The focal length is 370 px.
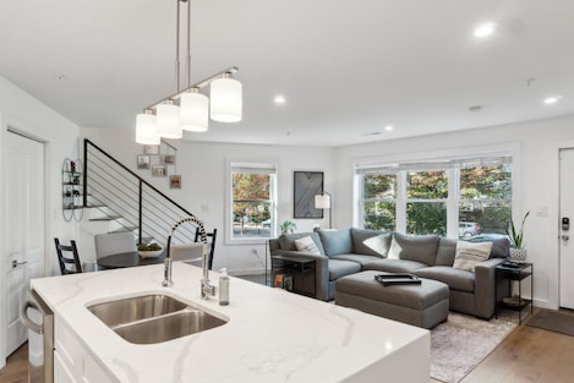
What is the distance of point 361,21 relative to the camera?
2.17m

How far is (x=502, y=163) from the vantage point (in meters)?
4.95

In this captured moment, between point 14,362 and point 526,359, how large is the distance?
4385mm

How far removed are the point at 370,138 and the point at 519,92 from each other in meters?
2.79

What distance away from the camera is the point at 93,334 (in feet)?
4.46

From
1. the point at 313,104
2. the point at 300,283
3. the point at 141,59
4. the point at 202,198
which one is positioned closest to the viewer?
the point at 141,59

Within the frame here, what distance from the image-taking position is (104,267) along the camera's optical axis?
148 inches

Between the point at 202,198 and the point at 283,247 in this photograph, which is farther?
the point at 202,198

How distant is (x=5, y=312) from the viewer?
3.11 m

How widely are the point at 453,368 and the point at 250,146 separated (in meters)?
4.87

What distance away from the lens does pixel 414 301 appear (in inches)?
140

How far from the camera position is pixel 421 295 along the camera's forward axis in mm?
3553

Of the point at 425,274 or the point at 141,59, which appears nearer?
the point at 141,59

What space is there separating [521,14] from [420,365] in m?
1.97

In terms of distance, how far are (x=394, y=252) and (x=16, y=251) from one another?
4.73 meters

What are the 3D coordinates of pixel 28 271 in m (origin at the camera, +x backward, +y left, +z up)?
(-3.68, 2.55, -0.79)

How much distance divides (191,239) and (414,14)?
5187 mm

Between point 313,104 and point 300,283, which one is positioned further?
point 300,283

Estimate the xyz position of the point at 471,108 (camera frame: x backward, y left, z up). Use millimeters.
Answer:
(-4034, -2052, 916)

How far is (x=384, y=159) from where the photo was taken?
247 inches

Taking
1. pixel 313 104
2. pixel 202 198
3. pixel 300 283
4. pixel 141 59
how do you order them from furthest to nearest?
pixel 202 198 → pixel 300 283 → pixel 313 104 → pixel 141 59

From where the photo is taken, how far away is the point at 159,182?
6.09m

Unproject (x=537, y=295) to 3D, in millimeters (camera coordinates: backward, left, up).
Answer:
(-4505, -3199, -1327)
